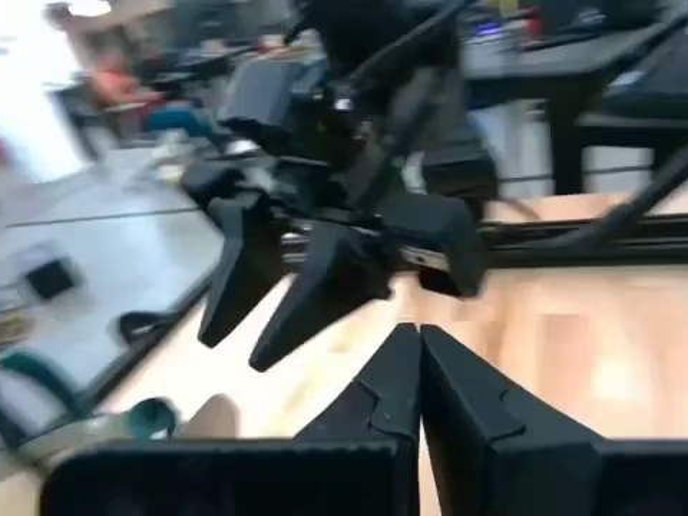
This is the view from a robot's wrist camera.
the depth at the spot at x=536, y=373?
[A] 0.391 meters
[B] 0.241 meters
[A]
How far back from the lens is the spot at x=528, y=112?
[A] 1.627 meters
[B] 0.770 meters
[B]
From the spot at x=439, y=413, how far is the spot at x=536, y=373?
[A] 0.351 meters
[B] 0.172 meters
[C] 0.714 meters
[A]
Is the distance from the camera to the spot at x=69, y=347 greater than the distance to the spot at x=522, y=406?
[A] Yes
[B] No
[A]
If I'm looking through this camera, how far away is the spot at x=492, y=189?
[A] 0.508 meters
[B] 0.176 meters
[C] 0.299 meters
[A]
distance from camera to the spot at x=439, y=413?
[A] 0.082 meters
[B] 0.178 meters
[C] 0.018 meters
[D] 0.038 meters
[A]
